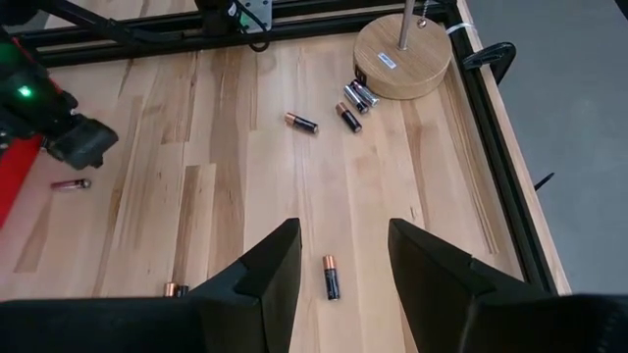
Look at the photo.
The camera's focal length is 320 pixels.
On the wrist cam picture, the battery located at (332,277) is away from where the fingers aim, vertically, by 177 mm down.
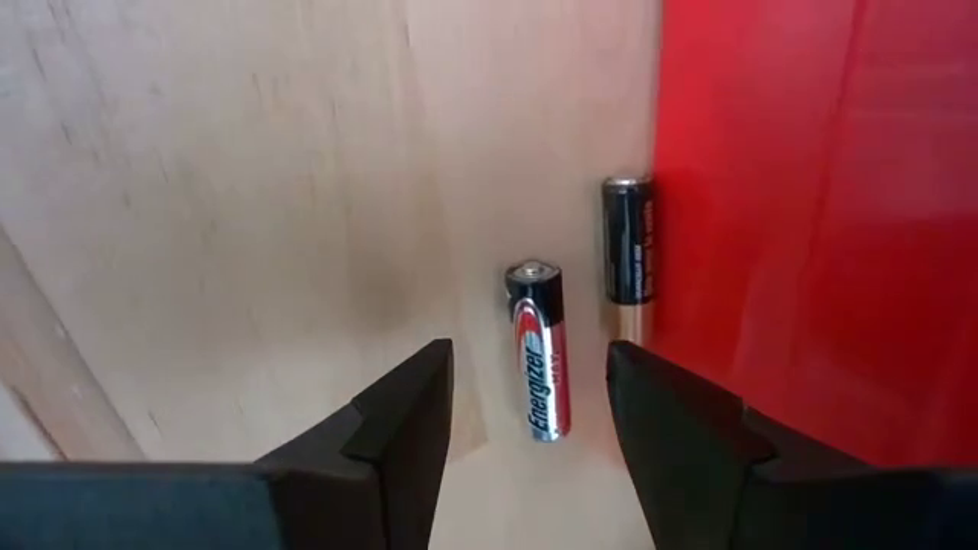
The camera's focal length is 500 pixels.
On the wrist cam picture, the silver battery located at (538,372) is away from where the fingers aim, vertically, by 15 mm down.
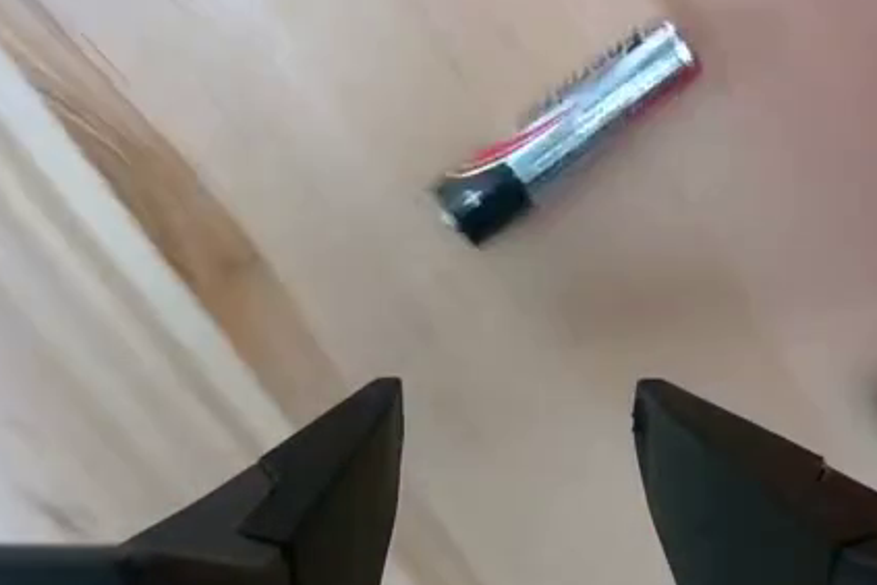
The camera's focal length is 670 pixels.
On the wrist cam picture, the silver-and-black battery located at (567,131) is away from where the fingers aim, vertically, by 40 mm up.
